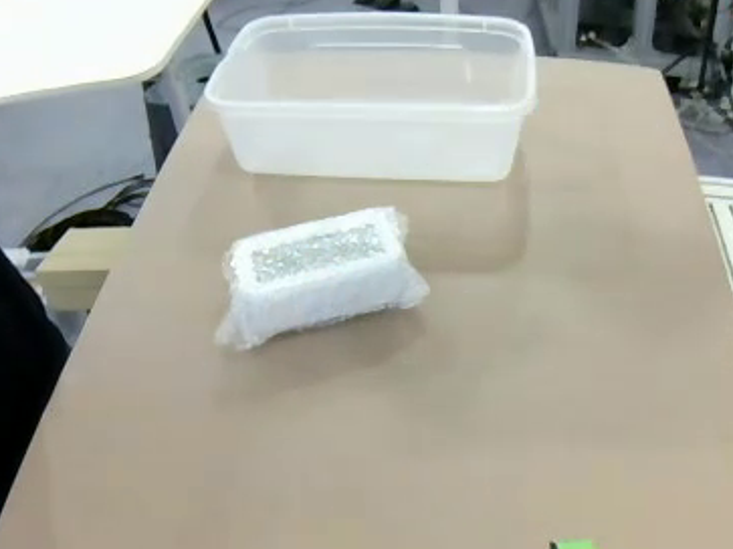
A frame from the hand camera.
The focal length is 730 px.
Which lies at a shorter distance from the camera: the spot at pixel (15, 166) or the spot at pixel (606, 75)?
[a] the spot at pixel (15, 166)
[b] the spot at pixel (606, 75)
b

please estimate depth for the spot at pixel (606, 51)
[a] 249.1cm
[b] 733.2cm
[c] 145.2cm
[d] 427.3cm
a

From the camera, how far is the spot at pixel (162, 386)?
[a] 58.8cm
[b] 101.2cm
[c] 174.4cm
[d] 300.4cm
a

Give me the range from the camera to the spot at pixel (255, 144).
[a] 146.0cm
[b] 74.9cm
b

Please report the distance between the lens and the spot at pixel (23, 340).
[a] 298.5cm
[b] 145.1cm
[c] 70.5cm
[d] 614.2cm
c

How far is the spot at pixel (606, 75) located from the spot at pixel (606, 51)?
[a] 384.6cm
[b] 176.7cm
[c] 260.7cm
b

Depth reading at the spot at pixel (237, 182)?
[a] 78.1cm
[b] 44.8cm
a

